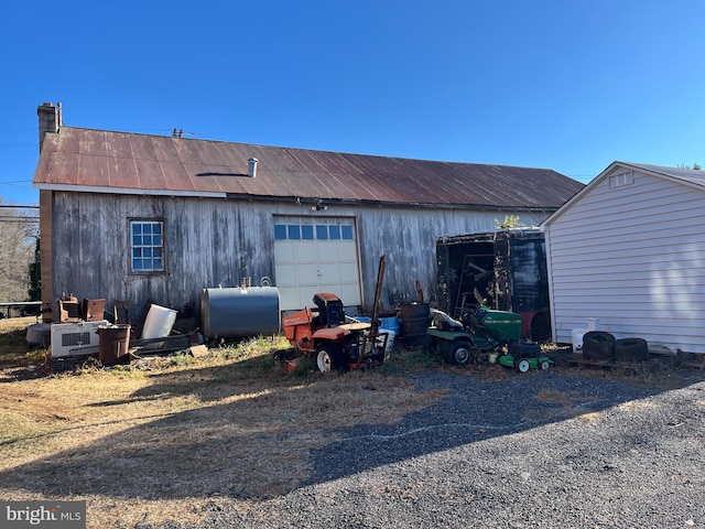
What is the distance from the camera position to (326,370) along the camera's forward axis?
7562 mm

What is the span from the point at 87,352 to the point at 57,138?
6728 mm

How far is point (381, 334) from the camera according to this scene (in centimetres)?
772

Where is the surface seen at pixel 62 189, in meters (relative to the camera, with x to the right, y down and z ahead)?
(-6.13, -1.59, 10.19)

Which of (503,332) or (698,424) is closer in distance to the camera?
(698,424)

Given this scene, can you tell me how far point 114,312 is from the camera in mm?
10516

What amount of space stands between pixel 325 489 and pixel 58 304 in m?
8.86

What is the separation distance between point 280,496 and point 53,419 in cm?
375

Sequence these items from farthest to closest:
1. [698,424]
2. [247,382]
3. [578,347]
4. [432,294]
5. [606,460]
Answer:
[432,294] > [578,347] > [247,382] > [698,424] > [606,460]

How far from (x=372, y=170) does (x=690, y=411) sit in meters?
12.9

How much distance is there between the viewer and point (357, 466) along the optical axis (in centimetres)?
396

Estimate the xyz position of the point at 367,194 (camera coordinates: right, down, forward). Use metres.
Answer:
(0.43, -2.04, 14.09)

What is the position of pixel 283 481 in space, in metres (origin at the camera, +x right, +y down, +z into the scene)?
(-0.53, 1.66, 3.71)

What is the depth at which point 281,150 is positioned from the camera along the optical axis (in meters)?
16.5

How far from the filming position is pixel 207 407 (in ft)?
20.0

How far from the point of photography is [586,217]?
9.31 metres

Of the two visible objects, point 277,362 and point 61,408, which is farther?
point 277,362

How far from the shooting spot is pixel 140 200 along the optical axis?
11.2m

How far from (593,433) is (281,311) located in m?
9.03

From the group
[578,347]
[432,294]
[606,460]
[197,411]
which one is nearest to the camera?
[606,460]

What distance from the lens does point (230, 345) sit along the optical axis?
10.7m

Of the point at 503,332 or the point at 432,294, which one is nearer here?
the point at 503,332

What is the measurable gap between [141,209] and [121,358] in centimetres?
376
